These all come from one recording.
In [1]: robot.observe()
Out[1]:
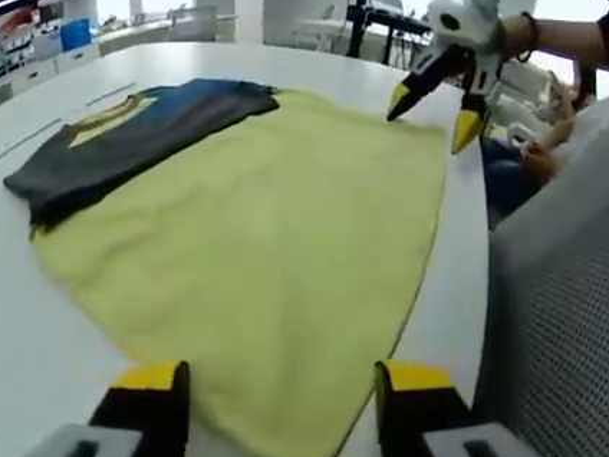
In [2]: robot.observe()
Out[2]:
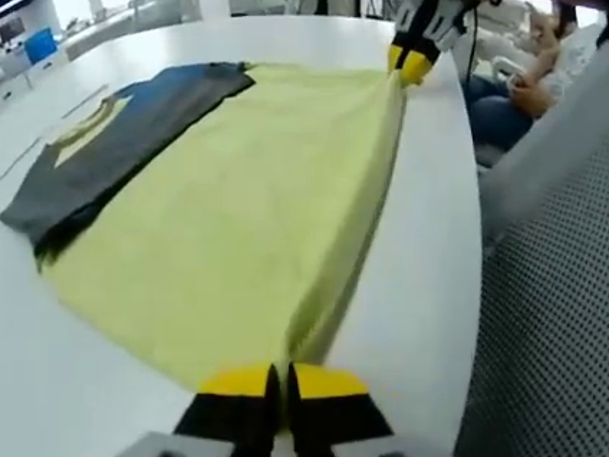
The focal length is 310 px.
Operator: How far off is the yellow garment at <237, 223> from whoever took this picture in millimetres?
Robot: Roughly 192 mm.
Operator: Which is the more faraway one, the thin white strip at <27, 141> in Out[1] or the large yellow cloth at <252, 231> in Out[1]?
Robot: The thin white strip.
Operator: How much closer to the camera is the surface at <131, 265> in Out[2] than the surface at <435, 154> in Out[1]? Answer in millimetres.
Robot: 128 mm.
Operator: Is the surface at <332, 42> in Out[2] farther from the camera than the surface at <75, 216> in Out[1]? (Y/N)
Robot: Y.
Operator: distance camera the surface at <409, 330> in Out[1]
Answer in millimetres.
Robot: Roughly 148 mm.
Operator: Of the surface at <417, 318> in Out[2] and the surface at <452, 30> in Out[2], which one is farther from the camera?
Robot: The surface at <452, 30> in Out[2].
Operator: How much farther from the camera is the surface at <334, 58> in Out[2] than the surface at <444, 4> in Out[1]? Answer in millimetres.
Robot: 160 mm.
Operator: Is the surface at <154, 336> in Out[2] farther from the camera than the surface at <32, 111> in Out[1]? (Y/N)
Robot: N.
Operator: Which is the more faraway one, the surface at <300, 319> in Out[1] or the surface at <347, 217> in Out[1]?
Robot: The surface at <347, 217> in Out[1].
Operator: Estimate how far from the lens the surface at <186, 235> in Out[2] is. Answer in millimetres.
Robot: Roughly 188 mm.
